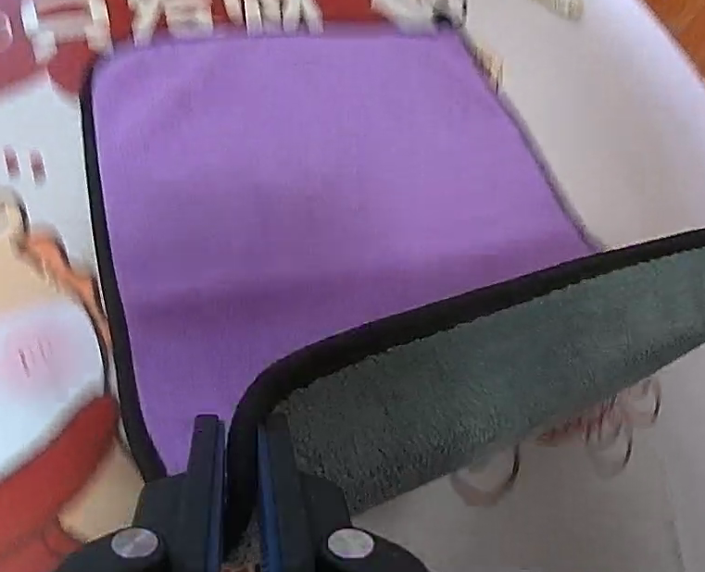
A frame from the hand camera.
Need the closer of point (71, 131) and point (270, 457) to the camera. Pretty sure it's point (270, 457).
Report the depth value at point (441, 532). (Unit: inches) 9.9 inches.
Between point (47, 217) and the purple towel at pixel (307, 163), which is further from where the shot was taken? The purple towel at pixel (307, 163).
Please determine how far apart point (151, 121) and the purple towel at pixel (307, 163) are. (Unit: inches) 3.5 inches
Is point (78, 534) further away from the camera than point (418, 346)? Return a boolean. true
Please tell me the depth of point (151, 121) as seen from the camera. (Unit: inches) 11.3 inches.
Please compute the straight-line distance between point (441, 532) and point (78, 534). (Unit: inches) About 6.4 inches, straight-line.
